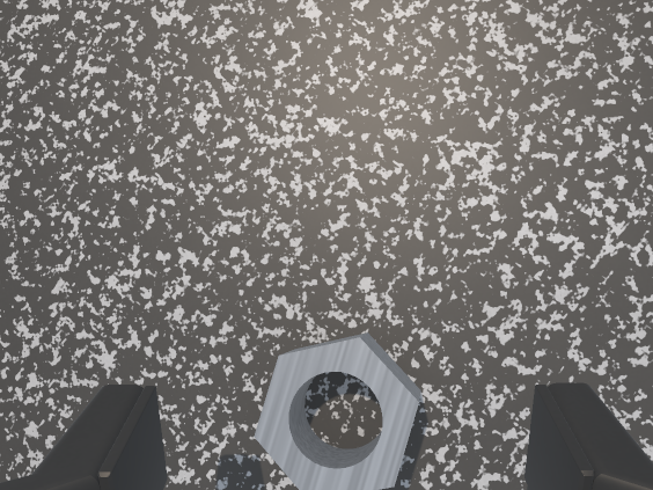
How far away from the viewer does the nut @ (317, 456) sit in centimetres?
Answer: Approx. 13.8 centimeters
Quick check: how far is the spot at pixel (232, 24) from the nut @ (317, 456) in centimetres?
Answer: Approx. 11.0 centimeters
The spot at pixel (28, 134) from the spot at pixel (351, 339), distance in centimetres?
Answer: Approx. 10.6 centimeters
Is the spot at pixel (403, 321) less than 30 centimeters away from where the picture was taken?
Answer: Yes
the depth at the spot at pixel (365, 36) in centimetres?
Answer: Approx. 15.7 centimeters
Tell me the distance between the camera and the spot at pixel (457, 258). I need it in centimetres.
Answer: Approx. 14.9 centimeters
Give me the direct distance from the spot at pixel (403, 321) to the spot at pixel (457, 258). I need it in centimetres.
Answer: Approx. 2.0 centimeters
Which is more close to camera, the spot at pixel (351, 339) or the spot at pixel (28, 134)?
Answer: The spot at pixel (351, 339)
